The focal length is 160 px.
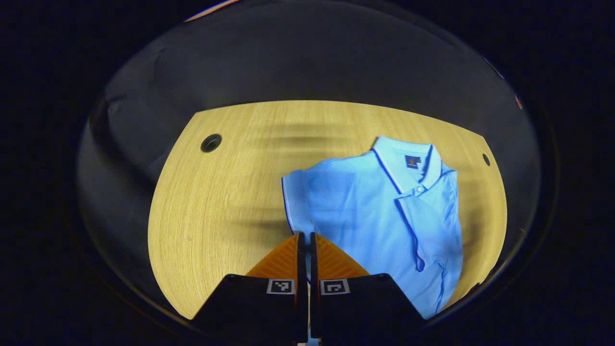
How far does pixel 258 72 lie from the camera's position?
0.833 ft

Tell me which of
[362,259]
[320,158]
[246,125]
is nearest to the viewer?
[362,259]

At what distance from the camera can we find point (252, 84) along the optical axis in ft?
0.950

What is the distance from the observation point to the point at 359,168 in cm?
26.0

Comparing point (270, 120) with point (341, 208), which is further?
point (270, 120)

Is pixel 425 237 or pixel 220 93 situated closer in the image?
pixel 425 237

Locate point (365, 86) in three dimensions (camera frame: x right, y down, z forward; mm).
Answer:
(139, -247, 289)

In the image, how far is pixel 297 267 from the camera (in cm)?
8.5

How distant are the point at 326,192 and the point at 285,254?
0.153 meters

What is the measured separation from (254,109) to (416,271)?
0.549 meters

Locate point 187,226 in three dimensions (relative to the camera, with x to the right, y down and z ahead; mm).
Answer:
(-238, 110, 222)

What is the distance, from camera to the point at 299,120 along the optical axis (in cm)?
33.1

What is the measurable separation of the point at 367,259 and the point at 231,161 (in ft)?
1.059

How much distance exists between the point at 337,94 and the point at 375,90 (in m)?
0.097

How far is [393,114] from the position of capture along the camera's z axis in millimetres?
338

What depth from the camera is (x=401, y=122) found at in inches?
12.86

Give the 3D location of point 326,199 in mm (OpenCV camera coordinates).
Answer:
(30, 39, 239)

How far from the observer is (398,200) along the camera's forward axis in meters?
0.234

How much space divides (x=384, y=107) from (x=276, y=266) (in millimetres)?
455

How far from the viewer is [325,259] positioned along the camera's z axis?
9.8 cm

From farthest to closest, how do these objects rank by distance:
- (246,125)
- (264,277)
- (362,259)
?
1. (246,125)
2. (362,259)
3. (264,277)

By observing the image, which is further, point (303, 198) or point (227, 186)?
point (227, 186)

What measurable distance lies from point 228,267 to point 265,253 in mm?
79
